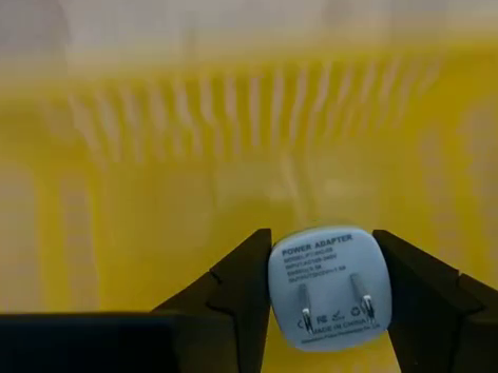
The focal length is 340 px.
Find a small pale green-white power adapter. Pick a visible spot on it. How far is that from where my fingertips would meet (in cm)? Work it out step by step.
Where the fingertips would meet: pixel (322, 243), depth: about 10.9 cm
Small pale green-white power adapter: pixel (328, 289), depth: about 7.8 cm
Forward = object depth - fingertip depth = 7.8 - 10.9 = -3.1 cm
Right of the fingertips: about -0.2 cm
Down from the fingertips: about 0.5 cm
Distance = sqrt(forward^2 + right^2 + down^2) = sqrt((-3.1)^2 + (-0.2)^2 + 0.5^2) = 3.1 cm
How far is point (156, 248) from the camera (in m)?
0.126
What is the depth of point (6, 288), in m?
0.116
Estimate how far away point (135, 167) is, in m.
0.128
